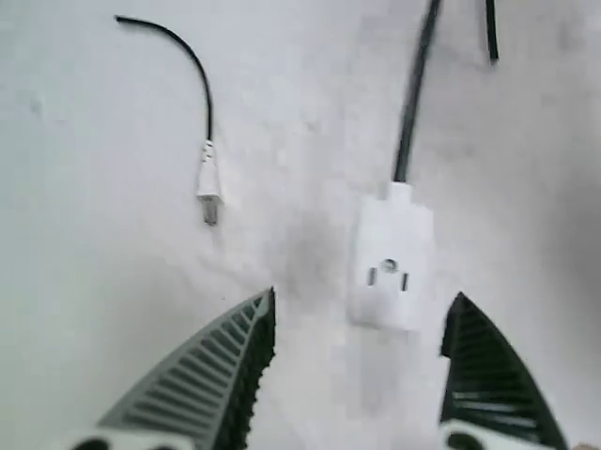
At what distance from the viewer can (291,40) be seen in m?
0.230

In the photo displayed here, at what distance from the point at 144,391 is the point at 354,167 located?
0.549 feet

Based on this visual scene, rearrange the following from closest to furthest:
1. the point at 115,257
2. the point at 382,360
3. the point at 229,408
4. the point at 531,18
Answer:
the point at 229,408, the point at 531,18, the point at 382,360, the point at 115,257

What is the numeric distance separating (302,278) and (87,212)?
0.152 meters

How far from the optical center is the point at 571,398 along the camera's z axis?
0.212 metres

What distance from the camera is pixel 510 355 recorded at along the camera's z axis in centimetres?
9.8

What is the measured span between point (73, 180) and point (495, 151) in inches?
10.06

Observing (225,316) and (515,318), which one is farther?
(515,318)

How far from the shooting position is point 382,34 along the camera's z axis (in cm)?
21.9

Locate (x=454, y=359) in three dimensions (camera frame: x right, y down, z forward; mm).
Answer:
(39, 33, 102)

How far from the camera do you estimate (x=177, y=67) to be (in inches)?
9.98

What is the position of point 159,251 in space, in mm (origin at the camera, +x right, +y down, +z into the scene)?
(-84, 20, 271)

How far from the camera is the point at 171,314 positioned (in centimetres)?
27.2

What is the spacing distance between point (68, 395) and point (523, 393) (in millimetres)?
308

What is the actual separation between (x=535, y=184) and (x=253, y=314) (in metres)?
0.164

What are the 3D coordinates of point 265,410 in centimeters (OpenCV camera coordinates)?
(-1.6, 11.4, 25.7)

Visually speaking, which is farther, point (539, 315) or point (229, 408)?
point (539, 315)

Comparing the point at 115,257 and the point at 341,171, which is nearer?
the point at 341,171

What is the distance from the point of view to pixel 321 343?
0.800 ft

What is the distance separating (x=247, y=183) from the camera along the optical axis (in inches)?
9.79

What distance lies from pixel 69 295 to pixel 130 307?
0.048 m

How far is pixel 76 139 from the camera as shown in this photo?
28.0 cm

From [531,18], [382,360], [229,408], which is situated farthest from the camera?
[382,360]
